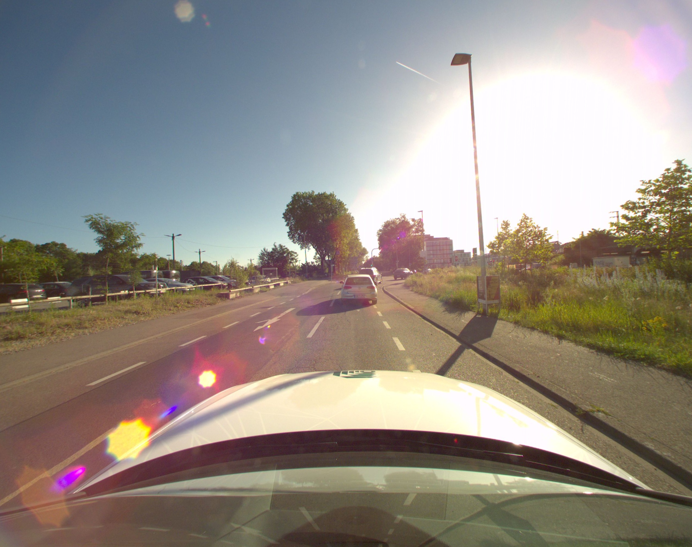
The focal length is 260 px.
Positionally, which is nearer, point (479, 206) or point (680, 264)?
point (479, 206)

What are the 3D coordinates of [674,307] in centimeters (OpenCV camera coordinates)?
(780, 84, 624)

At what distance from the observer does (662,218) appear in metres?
11.6

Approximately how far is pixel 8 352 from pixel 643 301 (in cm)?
1476

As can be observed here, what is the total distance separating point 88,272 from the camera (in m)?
27.5

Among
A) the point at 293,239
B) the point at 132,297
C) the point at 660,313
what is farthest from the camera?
the point at 293,239

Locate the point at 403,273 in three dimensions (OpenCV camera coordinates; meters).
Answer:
(7.67, 0.25, 37.83)

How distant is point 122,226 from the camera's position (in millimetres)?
11929

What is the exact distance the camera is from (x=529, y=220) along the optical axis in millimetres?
21361

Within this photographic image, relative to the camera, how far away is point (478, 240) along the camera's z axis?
8518 mm

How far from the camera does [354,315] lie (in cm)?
937

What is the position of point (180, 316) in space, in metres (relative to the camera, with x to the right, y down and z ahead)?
(-7.12, 1.83, 10.85)

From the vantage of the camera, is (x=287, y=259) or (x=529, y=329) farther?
(x=287, y=259)

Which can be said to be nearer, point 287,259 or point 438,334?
point 438,334

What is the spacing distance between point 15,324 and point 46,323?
0.56m

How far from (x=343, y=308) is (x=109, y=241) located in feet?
35.8

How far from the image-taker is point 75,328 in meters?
8.05

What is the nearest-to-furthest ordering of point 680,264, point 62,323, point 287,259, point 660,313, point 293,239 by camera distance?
point 660,313, point 62,323, point 680,264, point 287,259, point 293,239

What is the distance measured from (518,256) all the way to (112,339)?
2565cm

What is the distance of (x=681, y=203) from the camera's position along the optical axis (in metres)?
10.4

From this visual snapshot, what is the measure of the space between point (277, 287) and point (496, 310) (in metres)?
22.8

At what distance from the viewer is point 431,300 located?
12.6m

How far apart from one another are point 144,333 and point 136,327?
1.46 meters
